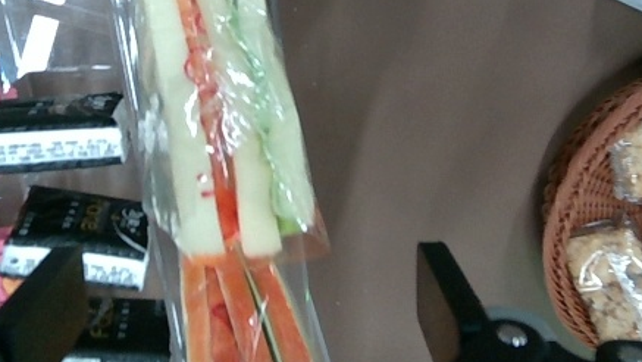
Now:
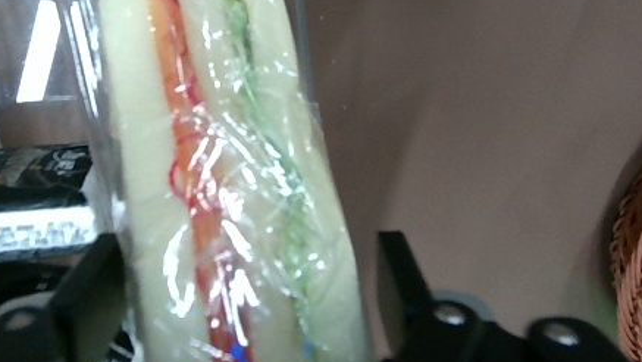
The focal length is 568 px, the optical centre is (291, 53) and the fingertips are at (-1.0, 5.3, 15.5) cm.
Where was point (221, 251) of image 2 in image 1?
[215, 106]
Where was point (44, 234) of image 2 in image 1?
[85, 148]
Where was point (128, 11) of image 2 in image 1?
out of view
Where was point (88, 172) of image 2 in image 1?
[117, 106]
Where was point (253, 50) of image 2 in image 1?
out of view
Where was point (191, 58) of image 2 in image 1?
[197, 1]
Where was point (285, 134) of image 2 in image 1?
[257, 47]
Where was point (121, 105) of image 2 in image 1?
[153, 26]
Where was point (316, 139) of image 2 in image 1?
[277, 53]
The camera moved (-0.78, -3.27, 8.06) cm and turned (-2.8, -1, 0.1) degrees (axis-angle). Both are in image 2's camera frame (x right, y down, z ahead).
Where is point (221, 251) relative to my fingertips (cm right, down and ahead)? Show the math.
Match in image 1: (215, 106)
Lens distortion: small
With the camera's turn undone = (215, 106) rotated by (2.8, 1, -0.1) degrees = (225, 78)
Shift in y = 78 - 251 = -173 px
Pixels from centre = 78 - 53 = 25 px
Depth = (focal length × move down - pixels from centre × move ahead) / shift = (568 × (-3.27) - 25 × 8.06) / (-173) = (-1857.36 - 201.5) / (-173) = -2058.86 / (-173) = 11.9 cm
Right of the camera = (x - centre x) × depth / focal length = (221 - 291) × 11.9 / 568 = -1.5 cm
Down from the camera = (y - centre y) × depth / focal length = (251 - 53) × 11.9 / 568 = 4.1 cm
From the fingertips = (right, down, depth) - fingertips = (-1.5, 4.1, 11.9) - (-1.0, 5.3, 15.5) = (-0.5, -1.2, -3.6) cm
Is that point where the fingertips would close? maybe
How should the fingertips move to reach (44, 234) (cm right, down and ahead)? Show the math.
Match in image 1: (85, 148)
Lens distortion: small
With the camera's turn undone = (85, 148) rotated by (2.8, 1, -0.1) degrees = (98, 120)
Shift in y = 120 - 234 = -114 px
Pixels from centre = 120 - 53 = 67 px
Depth = (focal length × move down - pixels from centre × move ahead) / shift = (568 × (-3.27) - 67 × 8.06) / (-114) = (-1857.36 - 540.02) / (-114) = -2397.38 / (-114) = 21.0 cm
Right of the camera = (x - centre x) × depth / focal length = (44 - 291) × 21.0 / 568 = -9.1 cm
Down from the camera = (y - centre y) × depth / focal length = (234 - 53) × 21.0 / 568 = 6.7 cm
From the fingertips = (right, down, depth) - fingertips = (-9.1, 6.7, 21.0) - (-1.0, 5.3, 15.5) = (-8.1, 1.4, 5.5) cm
Is that point where the fingertips would close? no
